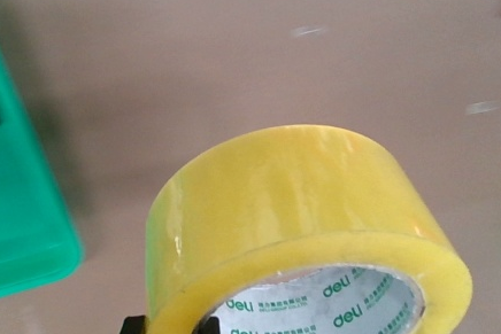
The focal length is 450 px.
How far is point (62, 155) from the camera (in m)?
0.430
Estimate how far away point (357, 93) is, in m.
0.461
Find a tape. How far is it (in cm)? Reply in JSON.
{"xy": [294, 234], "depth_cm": 12.4}
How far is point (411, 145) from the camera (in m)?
0.505
